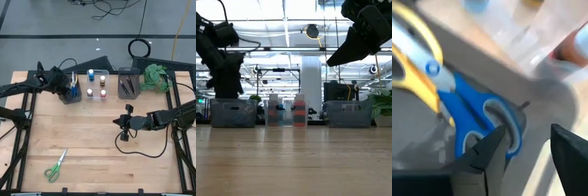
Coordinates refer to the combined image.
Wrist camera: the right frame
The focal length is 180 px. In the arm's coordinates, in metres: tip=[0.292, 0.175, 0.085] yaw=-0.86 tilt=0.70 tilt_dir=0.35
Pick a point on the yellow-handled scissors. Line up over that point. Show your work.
Yellow-handled scissors: pixel (404, 60)
Where the gripper would land: (497, 140)
Error right in the image ≈ -0.091 m
Error up in the image ≈ 0.063 m
Image right, in the arm's axes = (cos(yaw), sin(yaw)) = (cos(-0.86), sin(-0.86)) = (0.652, -0.758)
Image up, in the arm's axes = (-sin(yaw), cos(yaw)) = (0.758, 0.652)
Move = error right × image right + error up × image up = -0.091 × (0.652, -0.758) + 0.063 × (0.758, 0.652) = (-0.012, 0.110) m
Goal = tip + move = (0.292, 0.175) + (-0.012, 0.110) = (0.280, 0.285) m
Distance to move = √((-0.012)² + 0.110²) = 0.111 m
Lined up already (within 0.02 m)? 0.111 ≥ 0.02, so no
